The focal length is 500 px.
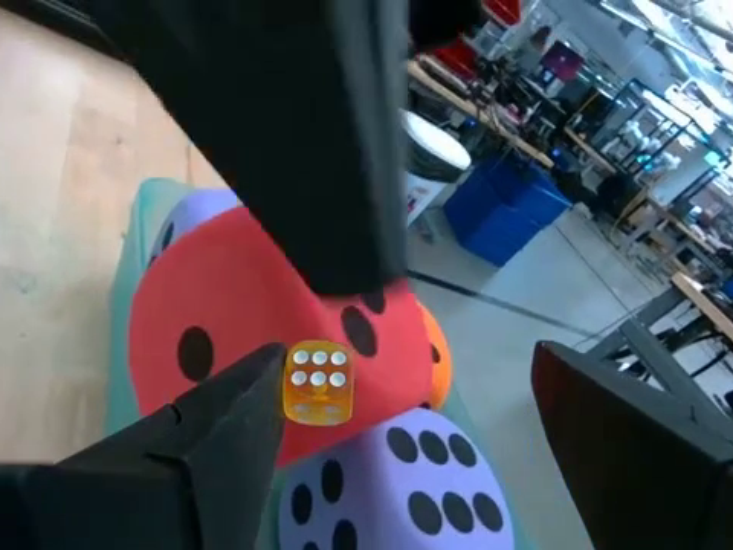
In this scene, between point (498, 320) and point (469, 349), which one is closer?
point (469, 349)

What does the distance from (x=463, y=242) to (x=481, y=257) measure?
0.179 metres

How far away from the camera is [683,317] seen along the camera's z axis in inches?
96.86

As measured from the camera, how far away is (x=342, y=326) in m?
0.147

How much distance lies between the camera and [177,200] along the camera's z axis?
278 millimetres

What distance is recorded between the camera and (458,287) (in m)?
2.837

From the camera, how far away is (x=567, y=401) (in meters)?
0.091

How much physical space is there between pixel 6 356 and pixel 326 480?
0.158 meters

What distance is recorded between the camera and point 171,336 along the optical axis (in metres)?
0.160

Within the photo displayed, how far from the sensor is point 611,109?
5.316 metres

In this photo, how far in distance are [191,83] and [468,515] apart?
0.647 ft

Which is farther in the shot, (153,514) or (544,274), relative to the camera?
(544,274)

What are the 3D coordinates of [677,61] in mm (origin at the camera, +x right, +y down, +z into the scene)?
(3312, -2272, 5279)

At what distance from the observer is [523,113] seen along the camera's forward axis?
142.78 inches

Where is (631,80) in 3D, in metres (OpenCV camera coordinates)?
(2.863, -2.105, 5.355)

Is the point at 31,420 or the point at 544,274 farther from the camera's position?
the point at 544,274

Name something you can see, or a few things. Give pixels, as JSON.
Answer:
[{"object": "orange die", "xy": [435, 355]}]

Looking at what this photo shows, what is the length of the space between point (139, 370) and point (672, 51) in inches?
258.50
